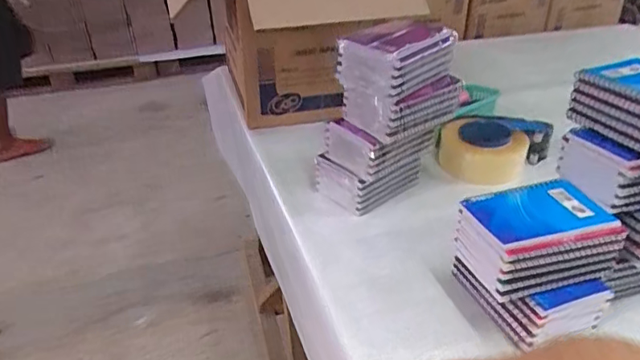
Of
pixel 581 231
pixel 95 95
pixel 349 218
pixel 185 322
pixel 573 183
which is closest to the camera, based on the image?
pixel 581 231

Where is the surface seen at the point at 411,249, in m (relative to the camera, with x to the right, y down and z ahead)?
(0.108, 0.083, 0.607)

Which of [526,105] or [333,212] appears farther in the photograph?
[526,105]

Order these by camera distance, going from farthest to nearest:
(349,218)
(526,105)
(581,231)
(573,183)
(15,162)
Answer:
(15,162) > (526,105) > (349,218) > (573,183) > (581,231)

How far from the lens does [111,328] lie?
4.961 ft

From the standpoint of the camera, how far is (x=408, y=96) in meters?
0.59

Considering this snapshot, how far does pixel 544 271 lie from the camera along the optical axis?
0.47 meters

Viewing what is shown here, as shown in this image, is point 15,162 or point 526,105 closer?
point 526,105

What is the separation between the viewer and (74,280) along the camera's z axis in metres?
1.62

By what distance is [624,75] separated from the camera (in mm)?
499

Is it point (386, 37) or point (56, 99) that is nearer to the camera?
point (386, 37)

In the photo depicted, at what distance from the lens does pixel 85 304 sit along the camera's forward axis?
5.155 feet

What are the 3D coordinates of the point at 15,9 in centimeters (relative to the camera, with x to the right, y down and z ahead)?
(-112.1, -62.9, 188.2)

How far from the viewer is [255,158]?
3.046ft

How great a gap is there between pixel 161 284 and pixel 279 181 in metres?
0.83

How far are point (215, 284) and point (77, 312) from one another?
426mm

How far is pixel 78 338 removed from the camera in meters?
1.52

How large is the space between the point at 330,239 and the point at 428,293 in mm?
155

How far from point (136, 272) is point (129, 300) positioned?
0.304ft

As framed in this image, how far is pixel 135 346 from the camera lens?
4.922 feet

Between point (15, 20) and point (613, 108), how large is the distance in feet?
6.75

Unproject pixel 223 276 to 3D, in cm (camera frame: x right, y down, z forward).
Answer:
(-29.5, 29.5, 157.0)

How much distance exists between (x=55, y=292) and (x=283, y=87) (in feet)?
3.91
